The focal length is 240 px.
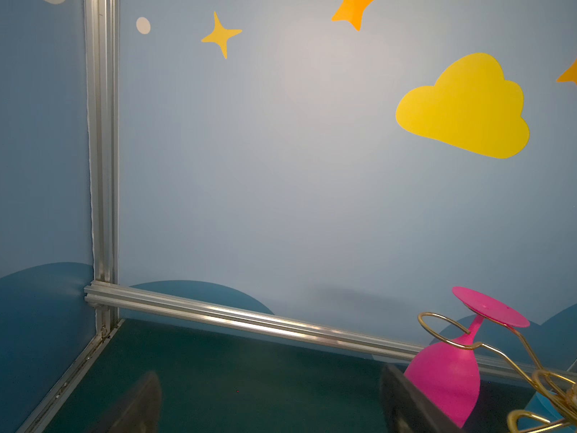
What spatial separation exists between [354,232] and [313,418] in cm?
33.1

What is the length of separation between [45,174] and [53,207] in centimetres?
5.0

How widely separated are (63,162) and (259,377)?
0.48 m

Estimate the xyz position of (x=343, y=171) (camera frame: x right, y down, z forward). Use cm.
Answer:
(10.2, -7.4, 47.8)

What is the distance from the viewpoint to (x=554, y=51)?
45.3 cm

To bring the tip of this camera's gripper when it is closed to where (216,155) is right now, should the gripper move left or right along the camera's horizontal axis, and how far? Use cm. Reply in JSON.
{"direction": "left", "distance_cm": 12.5}

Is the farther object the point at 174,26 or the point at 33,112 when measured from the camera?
the point at 174,26

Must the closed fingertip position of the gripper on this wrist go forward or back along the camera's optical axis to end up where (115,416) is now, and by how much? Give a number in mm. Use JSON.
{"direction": "back", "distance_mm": 26}

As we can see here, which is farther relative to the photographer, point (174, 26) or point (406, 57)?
point (406, 57)

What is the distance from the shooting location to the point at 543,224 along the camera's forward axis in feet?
1.80

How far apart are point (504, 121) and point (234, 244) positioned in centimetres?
53.2

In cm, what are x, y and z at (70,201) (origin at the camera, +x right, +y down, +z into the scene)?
(-36.6, -2.3, 38.2)

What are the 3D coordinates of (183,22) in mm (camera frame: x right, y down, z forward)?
(-164, -278, 393)

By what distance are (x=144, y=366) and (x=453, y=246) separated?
2.148ft

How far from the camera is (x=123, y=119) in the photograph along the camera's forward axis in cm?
41.9

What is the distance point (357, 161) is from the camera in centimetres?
47.4

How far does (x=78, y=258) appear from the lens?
0.42 metres

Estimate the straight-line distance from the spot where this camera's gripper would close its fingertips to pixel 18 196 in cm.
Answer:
41.1

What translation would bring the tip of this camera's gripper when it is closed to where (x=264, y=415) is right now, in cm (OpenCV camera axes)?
(-3.3, 25.8, 29.9)

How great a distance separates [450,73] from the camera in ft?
1.46

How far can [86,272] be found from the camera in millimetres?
443

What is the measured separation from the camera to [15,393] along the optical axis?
294 mm

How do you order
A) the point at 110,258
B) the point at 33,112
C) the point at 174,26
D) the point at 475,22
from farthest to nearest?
1. the point at 110,258
2. the point at 475,22
3. the point at 174,26
4. the point at 33,112

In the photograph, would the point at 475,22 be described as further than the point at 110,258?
No

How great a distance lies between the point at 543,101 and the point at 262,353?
2.190 feet

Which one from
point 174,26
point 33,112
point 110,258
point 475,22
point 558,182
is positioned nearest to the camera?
point 33,112

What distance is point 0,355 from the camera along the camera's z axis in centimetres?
27.8
